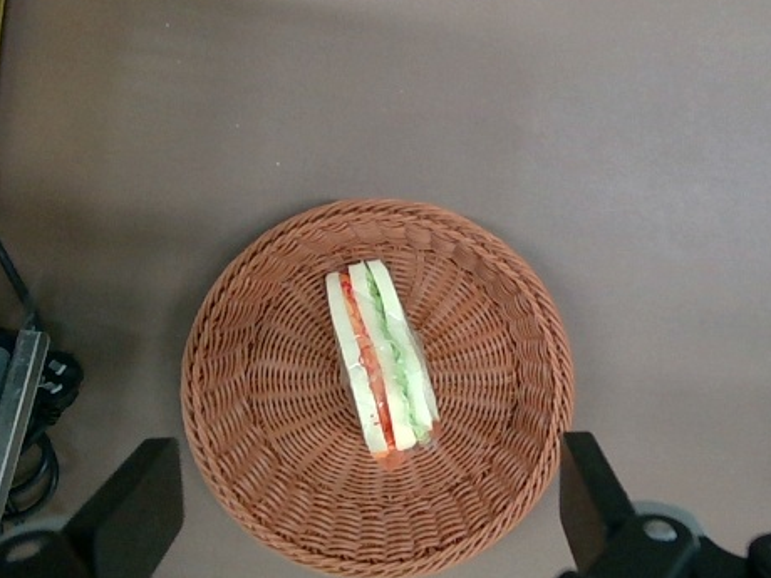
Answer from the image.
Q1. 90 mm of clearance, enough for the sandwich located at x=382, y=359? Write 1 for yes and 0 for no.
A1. 1

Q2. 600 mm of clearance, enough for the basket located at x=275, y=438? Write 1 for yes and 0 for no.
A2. 1

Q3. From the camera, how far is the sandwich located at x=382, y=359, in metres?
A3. Approximately 0.448 m

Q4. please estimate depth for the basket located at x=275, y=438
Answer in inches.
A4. Approximately 20.8 in

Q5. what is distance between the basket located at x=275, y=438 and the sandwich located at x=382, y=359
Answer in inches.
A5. Approximately 5.9 in

